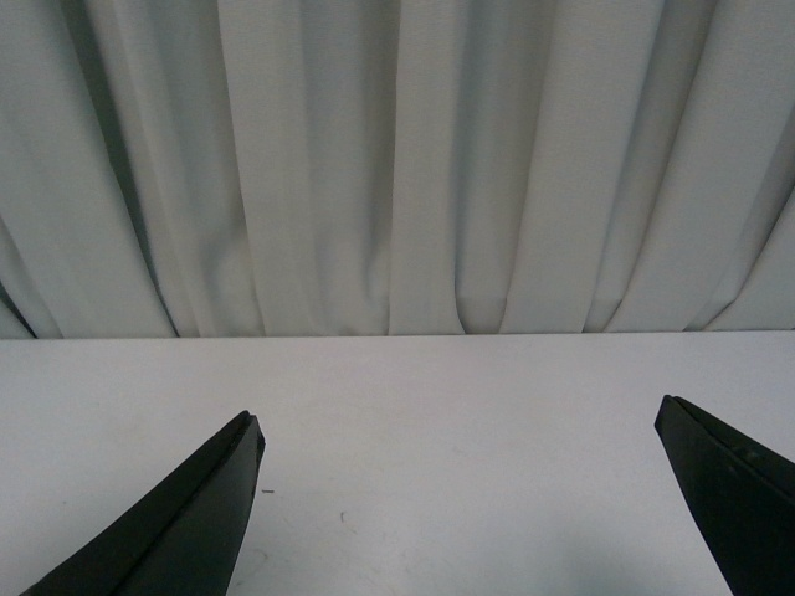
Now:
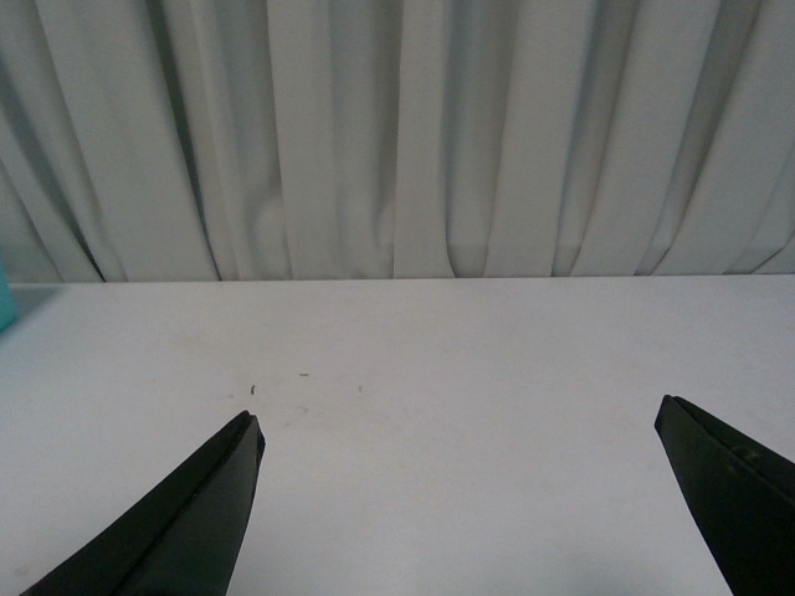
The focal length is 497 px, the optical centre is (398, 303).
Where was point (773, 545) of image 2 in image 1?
on the gripper
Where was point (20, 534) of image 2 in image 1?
[20, 536]
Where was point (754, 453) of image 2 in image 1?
on the gripper
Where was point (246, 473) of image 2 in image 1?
on the gripper
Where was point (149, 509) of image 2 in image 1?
on the gripper
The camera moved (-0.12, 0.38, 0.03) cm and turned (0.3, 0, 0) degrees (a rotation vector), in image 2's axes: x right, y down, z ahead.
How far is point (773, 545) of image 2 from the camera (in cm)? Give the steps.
Match in image 1: it moves with the camera, so can't triangulate
Estimated depth ≈ 7.3 cm
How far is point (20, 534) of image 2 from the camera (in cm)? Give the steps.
Match in image 1: (20, 536)
Lens distortion: small
Without the rotation = (20, 536) rotated by (-0.3, 0, 0) degrees = (19, 539)
Parallax in y = 539 − 534 = 5 px, too small to triangulate
Estimated depth ≈ 36.5 cm
